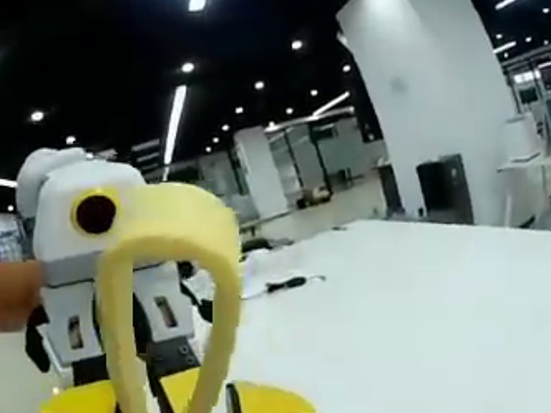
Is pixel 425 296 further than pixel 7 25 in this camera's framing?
No

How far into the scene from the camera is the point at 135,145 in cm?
499.4

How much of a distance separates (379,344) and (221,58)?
384.4 centimetres

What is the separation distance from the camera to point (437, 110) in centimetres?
268.3

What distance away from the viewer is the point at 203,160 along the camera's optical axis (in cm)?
569.4

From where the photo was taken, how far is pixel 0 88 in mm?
2478

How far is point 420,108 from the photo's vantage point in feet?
9.32

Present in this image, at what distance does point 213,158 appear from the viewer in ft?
18.79

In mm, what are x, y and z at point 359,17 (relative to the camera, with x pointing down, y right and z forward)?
(-1838, 938, 3067)

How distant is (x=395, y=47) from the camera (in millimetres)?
2818

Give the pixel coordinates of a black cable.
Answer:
(289, 284)

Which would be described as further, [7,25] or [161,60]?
[161,60]

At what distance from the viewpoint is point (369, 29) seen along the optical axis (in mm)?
3019

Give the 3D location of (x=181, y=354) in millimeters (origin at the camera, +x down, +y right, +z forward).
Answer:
(66, -39, 143)

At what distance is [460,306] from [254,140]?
5.27 meters

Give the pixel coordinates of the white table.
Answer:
[485, 320]

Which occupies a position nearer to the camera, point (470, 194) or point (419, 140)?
point (470, 194)

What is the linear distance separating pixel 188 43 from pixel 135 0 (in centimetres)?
97.7

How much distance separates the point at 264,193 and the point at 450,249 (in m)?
4.74
